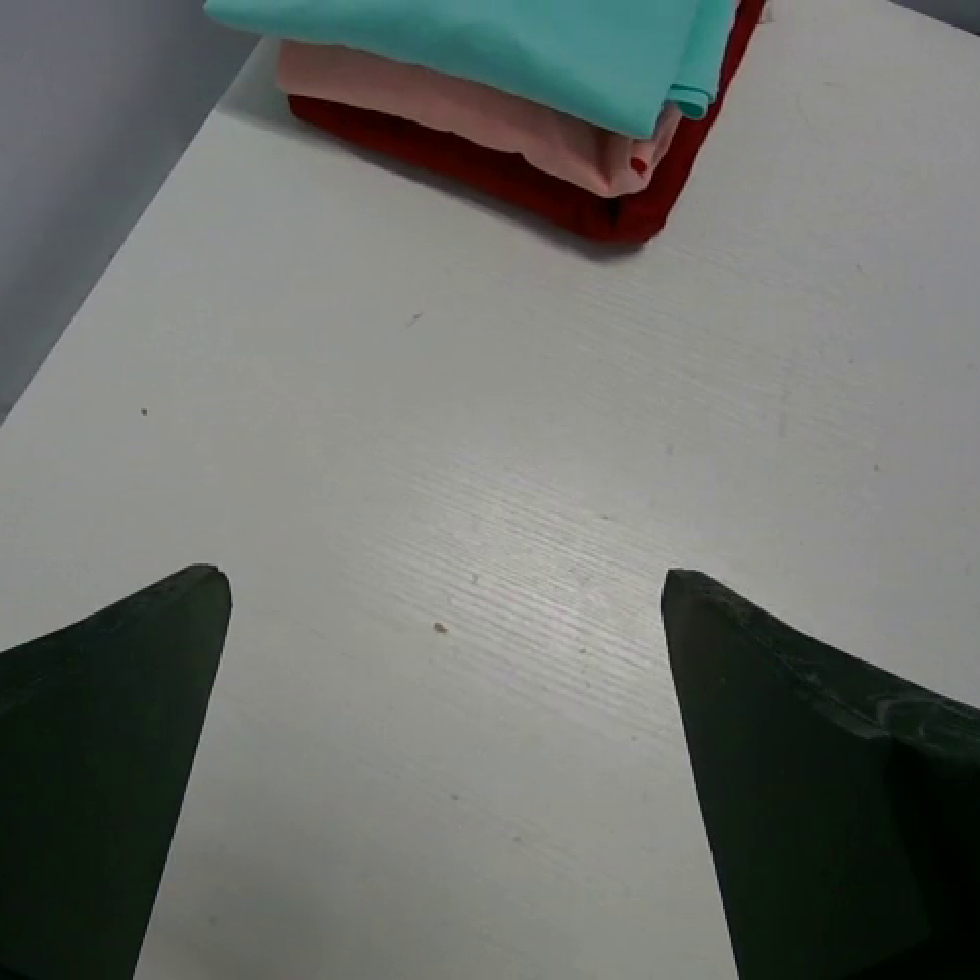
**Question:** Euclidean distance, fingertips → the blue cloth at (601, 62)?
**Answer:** 12.5 inches.

